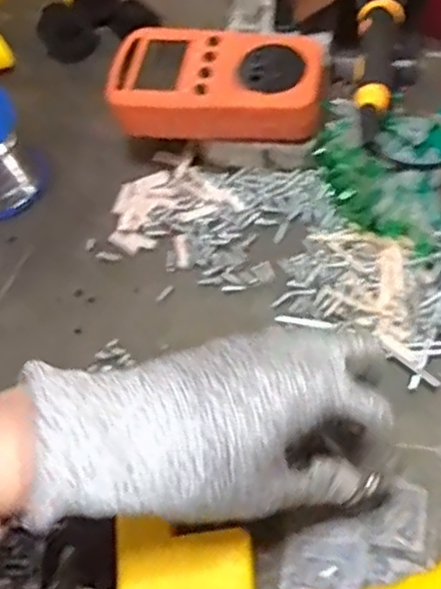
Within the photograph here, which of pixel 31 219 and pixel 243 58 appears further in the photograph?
pixel 31 219

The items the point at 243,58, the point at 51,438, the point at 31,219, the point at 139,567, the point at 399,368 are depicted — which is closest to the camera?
the point at 51,438

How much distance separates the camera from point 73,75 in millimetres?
519

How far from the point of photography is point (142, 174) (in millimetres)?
468

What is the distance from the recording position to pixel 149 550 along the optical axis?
33.1cm

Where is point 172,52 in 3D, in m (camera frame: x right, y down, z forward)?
(-0.029, -0.151, 0.428)

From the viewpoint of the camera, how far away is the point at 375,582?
0.334m

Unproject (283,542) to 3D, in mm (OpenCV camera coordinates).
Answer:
(32, 121, 349)

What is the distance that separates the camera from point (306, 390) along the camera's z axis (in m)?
0.269

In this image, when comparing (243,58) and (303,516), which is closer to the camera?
(303,516)

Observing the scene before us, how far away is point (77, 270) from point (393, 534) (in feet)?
0.784

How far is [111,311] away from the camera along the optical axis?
16.85 inches

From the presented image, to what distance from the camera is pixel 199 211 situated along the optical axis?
0.442 m

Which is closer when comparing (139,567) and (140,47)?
(139,567)

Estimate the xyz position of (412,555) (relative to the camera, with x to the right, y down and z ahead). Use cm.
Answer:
(9.3, 12.5, 33.7)

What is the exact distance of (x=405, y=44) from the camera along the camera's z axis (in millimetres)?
471

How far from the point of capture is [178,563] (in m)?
0.328

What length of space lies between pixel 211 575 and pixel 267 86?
0.264 metres

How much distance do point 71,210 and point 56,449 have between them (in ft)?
0.803

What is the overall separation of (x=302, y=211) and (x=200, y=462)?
0.217 metres

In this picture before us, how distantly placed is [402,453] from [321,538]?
2.35 inches

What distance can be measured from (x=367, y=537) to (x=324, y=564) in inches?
0.96

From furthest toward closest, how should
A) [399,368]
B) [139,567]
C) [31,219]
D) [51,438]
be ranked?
[31,219] → [399,368] → [139,567] → [51,438]
